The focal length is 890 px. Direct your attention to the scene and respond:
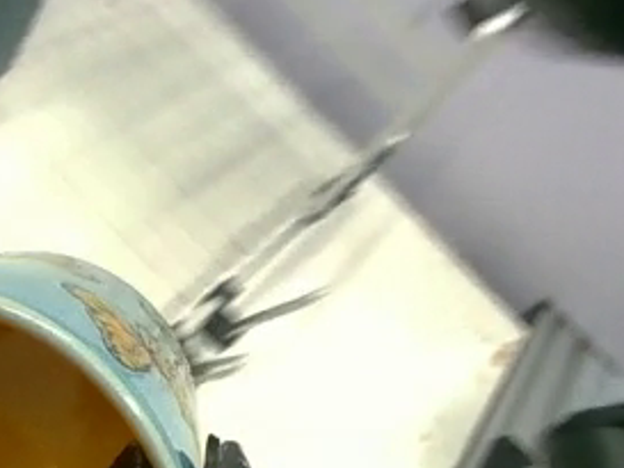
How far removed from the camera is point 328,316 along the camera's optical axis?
650mm

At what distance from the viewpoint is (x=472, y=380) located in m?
0.708

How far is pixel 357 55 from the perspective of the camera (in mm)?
822

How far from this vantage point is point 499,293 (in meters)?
0.850

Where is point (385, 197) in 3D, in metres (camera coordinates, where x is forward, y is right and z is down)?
(0.792, 0.061, -0.030)

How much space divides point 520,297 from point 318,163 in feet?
0.777

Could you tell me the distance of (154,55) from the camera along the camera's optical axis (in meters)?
0.710

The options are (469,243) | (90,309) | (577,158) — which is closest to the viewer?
(90,309)

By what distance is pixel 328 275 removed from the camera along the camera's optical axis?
0.679 m

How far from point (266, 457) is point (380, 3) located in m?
0.427

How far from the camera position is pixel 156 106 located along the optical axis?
2.211ft

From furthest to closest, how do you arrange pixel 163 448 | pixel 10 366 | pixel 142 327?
pixel 10 366 > pixel 142 327 > pixel 163 448

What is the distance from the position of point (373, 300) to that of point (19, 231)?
284mm

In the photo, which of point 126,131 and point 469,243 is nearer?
point 126,131

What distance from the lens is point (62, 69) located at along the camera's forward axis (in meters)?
0.635

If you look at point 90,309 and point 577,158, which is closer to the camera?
point 90,309

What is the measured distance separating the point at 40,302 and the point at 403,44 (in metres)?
0.701

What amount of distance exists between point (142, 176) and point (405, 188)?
0.307 meters

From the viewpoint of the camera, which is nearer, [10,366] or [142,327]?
[142,327]

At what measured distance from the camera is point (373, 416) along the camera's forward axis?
2.013 ft

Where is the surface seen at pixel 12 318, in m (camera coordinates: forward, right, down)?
(0.122, -0.042, 0.012)

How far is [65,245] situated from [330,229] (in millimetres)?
242

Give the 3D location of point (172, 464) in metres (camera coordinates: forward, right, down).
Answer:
(0.123, -0.020, 0.033)
